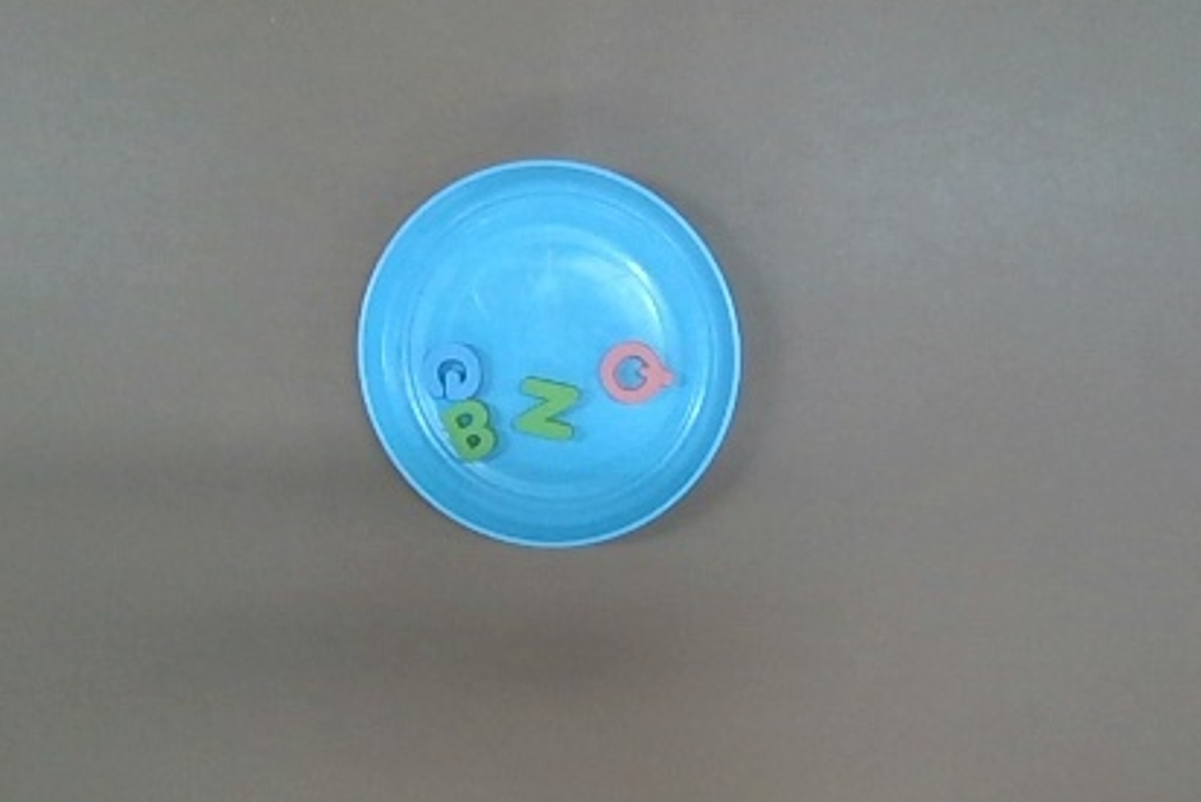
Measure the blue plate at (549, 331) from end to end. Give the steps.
Physical span ≈ 19.6 cm
Edge pixels: (549, 161), (549, 543)
Apparent span = 543 - 161 = 382 px
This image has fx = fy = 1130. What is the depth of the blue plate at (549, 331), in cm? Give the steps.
Distance = focal length · physical span / apparent span = 1130 · 19.6 / 382 = 58.0 cm
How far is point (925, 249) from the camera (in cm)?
58.3
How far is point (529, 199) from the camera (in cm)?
58.0
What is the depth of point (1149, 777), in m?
0.63
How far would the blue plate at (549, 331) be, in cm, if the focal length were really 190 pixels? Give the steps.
Distance = focal length · physical span / apparent span = 190 · 19.6 / 382 = 9.7 cm
